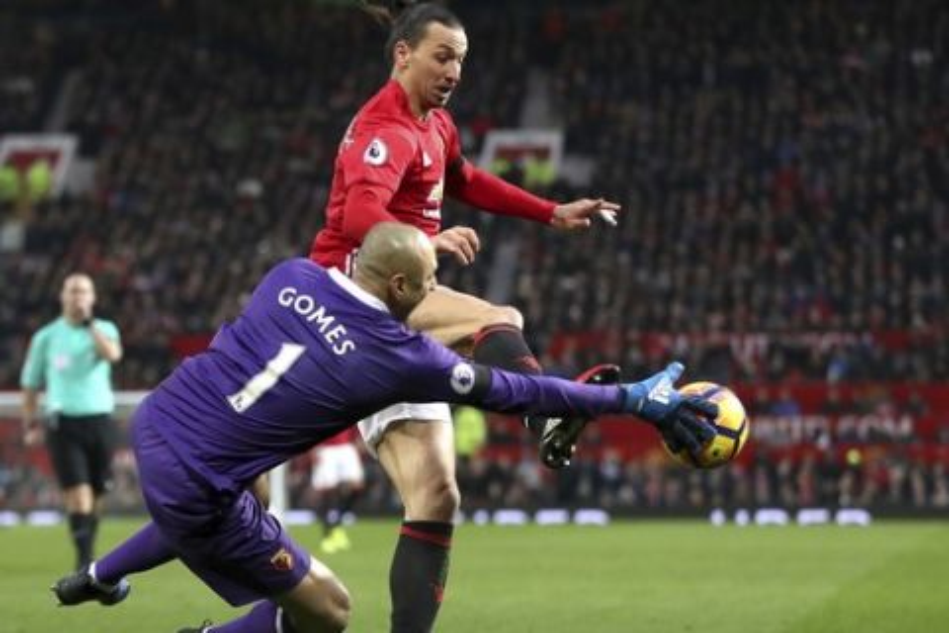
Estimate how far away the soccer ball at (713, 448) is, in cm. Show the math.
Endpoints: (707, 381), (707, 468)
True size ≈ 29.5 cm
Size in the image = 468 - 381 = 87 px
Focal length ≈ 3680 px
Distance from the camera = focal length · true size / size in the image = 3680 · 29.5 / 87 = 1247.8 cm
